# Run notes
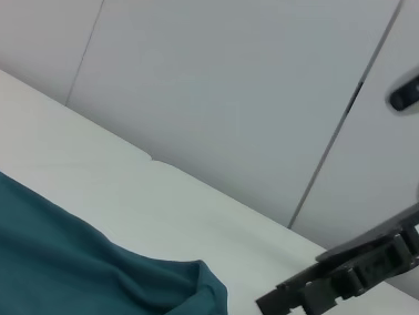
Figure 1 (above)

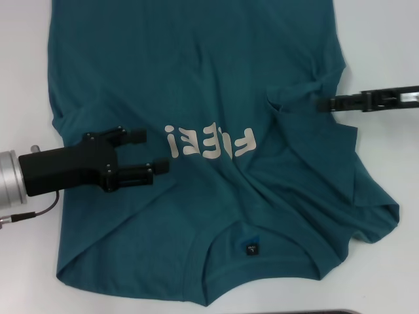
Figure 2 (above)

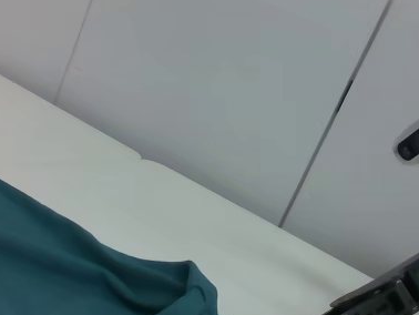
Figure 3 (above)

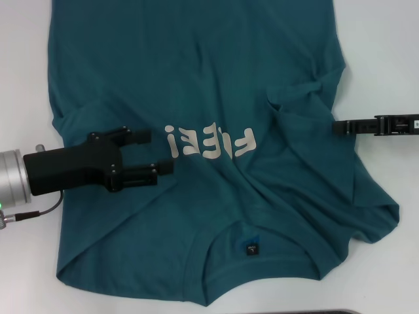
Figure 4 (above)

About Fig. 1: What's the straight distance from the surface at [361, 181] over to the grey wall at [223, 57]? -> roughly 24.4cm
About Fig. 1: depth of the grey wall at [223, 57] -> roughly 90.9cm
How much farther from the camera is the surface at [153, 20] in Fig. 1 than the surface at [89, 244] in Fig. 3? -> 42.4cm
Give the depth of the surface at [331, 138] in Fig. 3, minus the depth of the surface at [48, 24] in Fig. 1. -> -15.9cm
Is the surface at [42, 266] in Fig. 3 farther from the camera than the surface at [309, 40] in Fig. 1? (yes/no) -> no
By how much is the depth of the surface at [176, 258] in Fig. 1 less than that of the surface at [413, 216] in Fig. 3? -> 22.9cm
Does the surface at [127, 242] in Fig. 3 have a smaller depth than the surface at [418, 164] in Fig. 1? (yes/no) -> yes
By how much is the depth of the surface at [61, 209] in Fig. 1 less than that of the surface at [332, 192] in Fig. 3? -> 29.3cm
